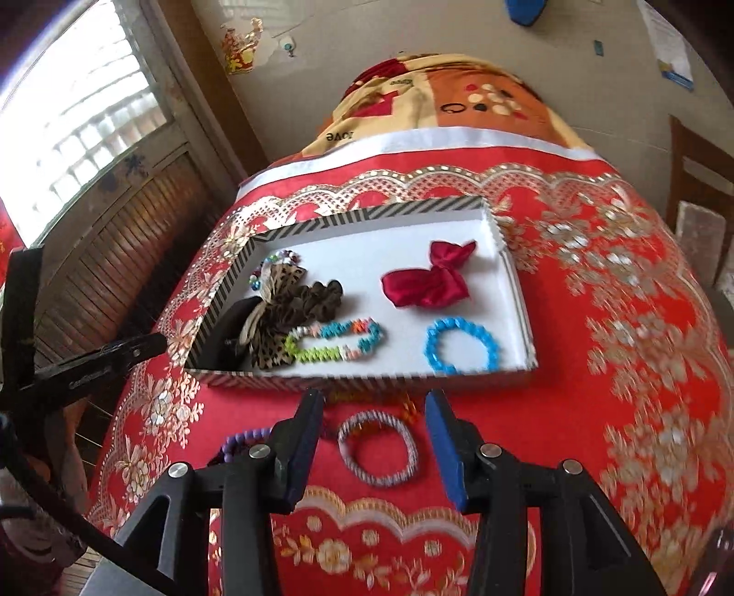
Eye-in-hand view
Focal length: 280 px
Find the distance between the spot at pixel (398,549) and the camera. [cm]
about 15.0 cm
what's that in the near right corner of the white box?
a bright blue beaded bracelet
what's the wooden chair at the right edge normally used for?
it's normally used for sitting on.
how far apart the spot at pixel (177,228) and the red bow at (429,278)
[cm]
about 64.4 cm
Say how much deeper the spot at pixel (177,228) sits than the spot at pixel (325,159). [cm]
about 10.8 cm
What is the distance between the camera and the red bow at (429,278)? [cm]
about 25.5 cm
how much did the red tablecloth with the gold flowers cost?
i can't tell what the tablecloth cost from the photo.
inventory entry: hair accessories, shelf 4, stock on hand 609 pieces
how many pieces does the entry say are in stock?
the entry says there are 609 pieces in stock.
